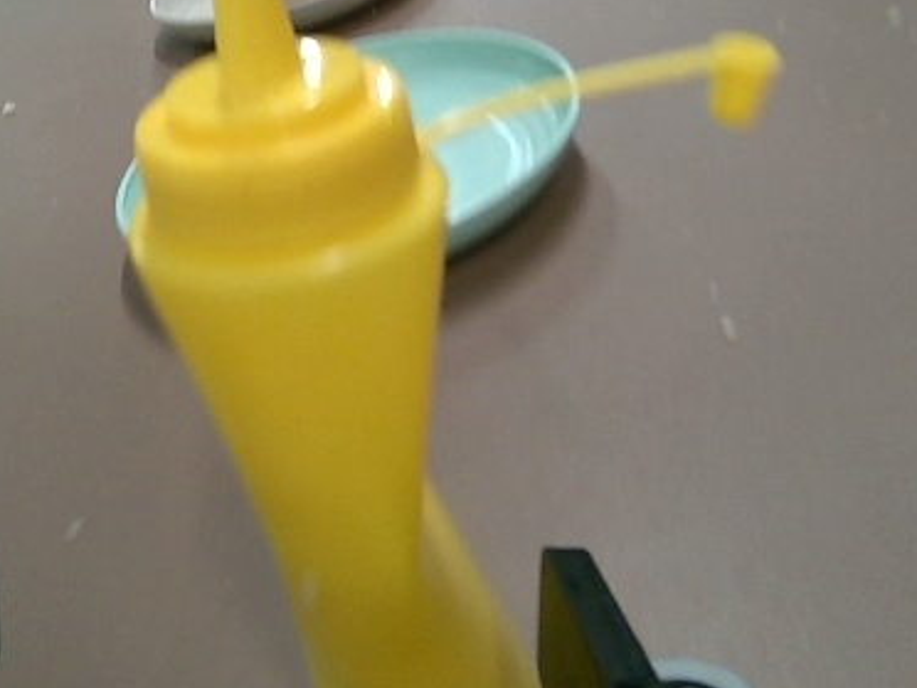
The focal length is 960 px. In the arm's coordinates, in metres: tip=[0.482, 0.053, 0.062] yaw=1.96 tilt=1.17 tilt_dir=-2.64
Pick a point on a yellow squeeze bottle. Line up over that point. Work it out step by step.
Yellow squeeze bottle: pixel (287, 235)
Where the gripper would land: (308, 637)
Offset right in the picture ≈ 0.024 m, ignoring height (the point only appears left of the landing spot because of the viewpoint)
Offset up in the picture ≈ -0.012 m, ignoring height (the point only appears above the landing spot because of the viewpoint)
Picture right, in the arm's axes = (cos(yaw), sin(yaw)) = (cos(1.96), sin(1.96)) = (-0.379, 0.925)
Picture up, in the arm's axes = (-sin(yaw), cos(yaw)) = (-0.925, -0.379)
Move = offset right × picture right + offset up × picture up = 0.024 × (-0.379, 0.925) + (-0.012) × (-0.925, -0.379) = (0.002, 0.027) m
Target = tip + move = (0.482, 0.053) + (0.002, 0.027) = (0.484, 0.080) m
Length of the move = √(0.002² + 0.027²) = 0.027 m
Already lined up (within 0.02 m)? 0.027 ≥ 0.02, so no
